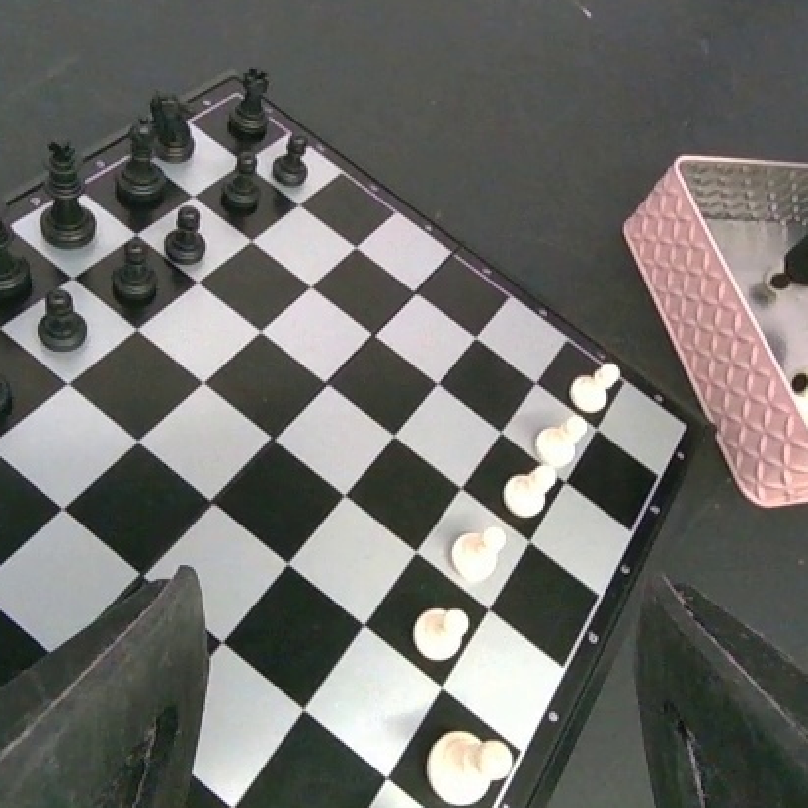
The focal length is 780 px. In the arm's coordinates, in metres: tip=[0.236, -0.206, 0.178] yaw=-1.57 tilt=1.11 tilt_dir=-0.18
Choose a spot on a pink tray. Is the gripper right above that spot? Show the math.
Pink tray: pixel (704, 253)
Going straight down, the gripper lands at: (241, 780)
Offset right in the picture ≈ 0.179 m
Offset up in the picture ≈ 0.224 m
Picture right, in the arm's axes = (cos(yaw), sin(yaw)) = (cos(-1.57), sin(-1.57)) = (0.001, -1.000)
Picture up, in the arm's axes = (-sin(yaw), cos(yaw)) = (1.000, 0.001)
Move = offset right * picture right + offset up * picture up = 0.179 * (0.001, -1.000) + 0.224 * (1.000, 0.001) = (0.224, -0.179) m
New position = tip + move = (0.236, -0.206) + (0.224, -0.179) = (0.460, -0.385) m
Length of the move = sqrt(0.224^2 + (-0.179)^2) = 0.287 m
Lined up (within 0.02 m)? 0.287 >= 0.02, so no
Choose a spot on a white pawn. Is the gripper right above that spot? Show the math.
White pawn: pixel (589, 390)
Going straight down, the gripper lands at: (241, 780)
Offset right in the picture ≈ 0.121 m
Offset up in the picture ≈ 0.149 m
Picture right, in the arm's axes = (cos(yaw), sin(yaw)) = (cos(-1.57), sin(-1.57)) = (0.001, -1.000)
Picture up, in the arm's axes = (-sin(yaw), cos(yaw)) = (1.000, 0.001)
Move = offset right * picture right + offset up * picture up = 0.121 * (0.001, -1.000) + 0.149 * (1.000, 0.001) = (0.149, -0.121) m
New position = tip + move = (0.236, -0.206) + (0.149, -0.121) = (0.385, -0.327) m
Length of the move = sqrt(0.149^2 + (-0.121)^2) = 0.192 m
Lined up (within 0.02 m)? 0.192 >= 0.02, so no
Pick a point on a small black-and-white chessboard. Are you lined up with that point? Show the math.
Small black-and-white chessboard: pixel (326, 396)
Going straight down, the gripper lands at: (241, 780)
Offset right in the picture ≈ 0.013 m
Offset up in the picture ≈ 0.128 m
Picture right, in the arm's axes = (cos(yaw), sin(yaw)) = (cos(-1.57), sin(-1.57)) = (0.001, -1.000)
Picture up, in the arm's axes = (-sin(yaw), cos(yaw)) = (1.000, 0.001)
Move = offset right * picture right + offset up * picture up = 0.013 * (0.001, -1.000) + 0.128 * (1.000, 0.001) = (0.128, -0.013) m
New position = tip + move = (0.236, -0.206) + (0.128, -0.013) = (0.364, -0.219) m
Length of the move = sqrt(0.128^2 + (-0.013)^2) = 0.129 m
Lined up (within 0.02 m)? 0.129 >= 0.02, so no
